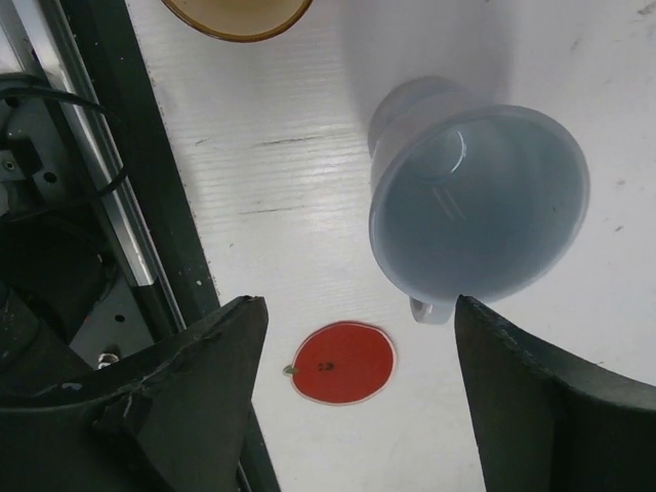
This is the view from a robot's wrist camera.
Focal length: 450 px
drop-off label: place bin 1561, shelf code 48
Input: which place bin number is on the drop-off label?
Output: 1561
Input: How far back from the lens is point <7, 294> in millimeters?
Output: The camera is 186 mm from point <7, 294>.
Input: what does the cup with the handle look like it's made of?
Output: Plastic, by the look of it
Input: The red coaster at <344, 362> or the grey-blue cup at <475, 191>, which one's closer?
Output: The grey-blue cup is closer to the camera.
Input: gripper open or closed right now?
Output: Open
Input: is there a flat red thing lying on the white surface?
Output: Yes, there is
